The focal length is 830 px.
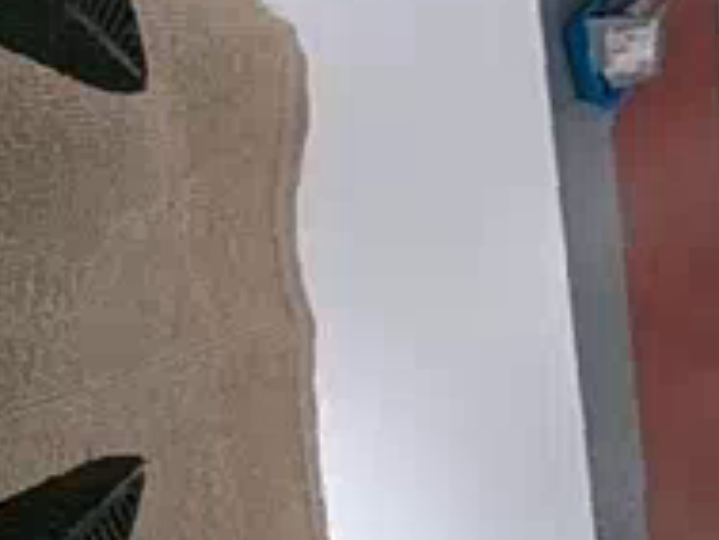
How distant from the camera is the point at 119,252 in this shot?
255 mm

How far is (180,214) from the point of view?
26.9 cm

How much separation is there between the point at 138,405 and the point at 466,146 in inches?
7.27

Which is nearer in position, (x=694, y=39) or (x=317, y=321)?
(x=317, y=321)

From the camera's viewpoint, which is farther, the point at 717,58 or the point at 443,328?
the point at 717,58

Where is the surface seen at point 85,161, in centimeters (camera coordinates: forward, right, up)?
(24.6, -7.7, 3.1)

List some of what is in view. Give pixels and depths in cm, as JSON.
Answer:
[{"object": "towel", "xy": [36, 260], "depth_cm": 23.8}]

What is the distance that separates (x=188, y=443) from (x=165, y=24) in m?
0.132

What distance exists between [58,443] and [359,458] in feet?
0.407

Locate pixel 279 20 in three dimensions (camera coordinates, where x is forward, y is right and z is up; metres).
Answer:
(0.291, -0.027, 0.086)

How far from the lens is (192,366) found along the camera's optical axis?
0.274m

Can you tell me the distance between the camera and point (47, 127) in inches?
9.36

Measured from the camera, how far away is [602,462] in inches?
83.72

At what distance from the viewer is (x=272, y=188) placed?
0.294 meters

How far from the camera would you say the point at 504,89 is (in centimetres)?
38.7

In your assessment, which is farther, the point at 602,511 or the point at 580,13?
the point at 602,511

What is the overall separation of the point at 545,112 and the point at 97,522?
0.314 metres

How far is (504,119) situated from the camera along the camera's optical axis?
1.272ft
